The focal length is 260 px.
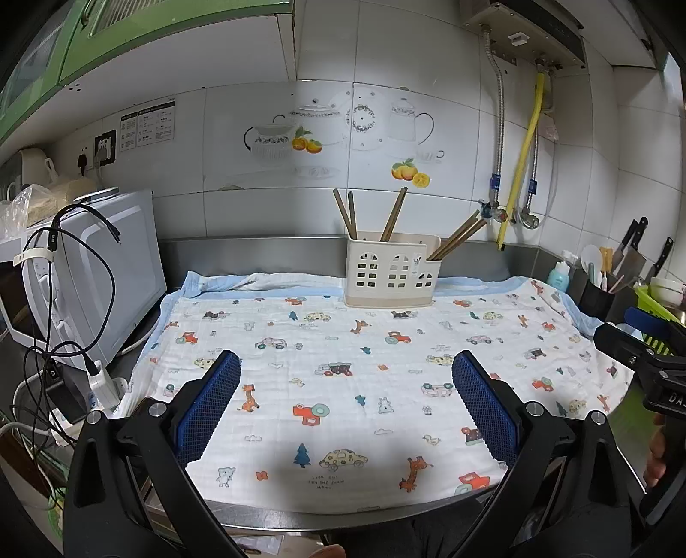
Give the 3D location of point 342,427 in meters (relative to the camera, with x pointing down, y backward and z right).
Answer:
(0.181, -0.283, -0.004)

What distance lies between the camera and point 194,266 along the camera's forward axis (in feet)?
1.835

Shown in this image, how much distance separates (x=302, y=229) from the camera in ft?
1.959

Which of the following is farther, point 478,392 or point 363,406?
point 363,406

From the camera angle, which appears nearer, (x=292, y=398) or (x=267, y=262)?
(x=292, y=398)

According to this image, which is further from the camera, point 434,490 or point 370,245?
point 370,245

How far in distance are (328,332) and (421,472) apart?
0.932 feet

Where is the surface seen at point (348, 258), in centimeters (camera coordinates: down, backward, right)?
(-3.7, -50.5, 0.5)

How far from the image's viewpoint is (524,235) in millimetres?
693

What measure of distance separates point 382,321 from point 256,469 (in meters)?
0.351

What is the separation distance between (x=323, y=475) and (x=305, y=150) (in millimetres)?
572

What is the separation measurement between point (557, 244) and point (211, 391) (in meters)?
0.916

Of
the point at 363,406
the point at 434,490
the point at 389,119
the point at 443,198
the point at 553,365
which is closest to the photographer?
the point at 434,490

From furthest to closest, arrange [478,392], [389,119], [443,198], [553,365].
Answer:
[443,198] > [389,119] > [553,365] > [478,392]

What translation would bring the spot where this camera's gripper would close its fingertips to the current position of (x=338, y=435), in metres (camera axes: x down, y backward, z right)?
(0.151, -0.141, -0.009)

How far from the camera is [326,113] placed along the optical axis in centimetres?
49.1

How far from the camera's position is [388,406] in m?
0.316

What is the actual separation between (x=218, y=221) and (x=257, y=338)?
0.304 m

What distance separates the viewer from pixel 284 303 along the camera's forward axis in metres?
0.532

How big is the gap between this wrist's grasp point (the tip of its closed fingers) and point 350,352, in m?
0.296

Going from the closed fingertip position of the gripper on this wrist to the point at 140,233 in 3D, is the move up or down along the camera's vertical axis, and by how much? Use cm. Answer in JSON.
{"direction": "up", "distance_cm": 12.1}

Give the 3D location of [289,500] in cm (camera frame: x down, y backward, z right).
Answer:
(22.1, -18.9, -5.7)

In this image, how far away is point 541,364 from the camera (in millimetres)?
372

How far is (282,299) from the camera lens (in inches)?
21.53

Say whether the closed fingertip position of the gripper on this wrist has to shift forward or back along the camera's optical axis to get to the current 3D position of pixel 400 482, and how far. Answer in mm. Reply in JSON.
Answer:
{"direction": "forward", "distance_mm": 83}

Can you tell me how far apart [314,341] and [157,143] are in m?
0.573

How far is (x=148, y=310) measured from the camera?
43.7 cm
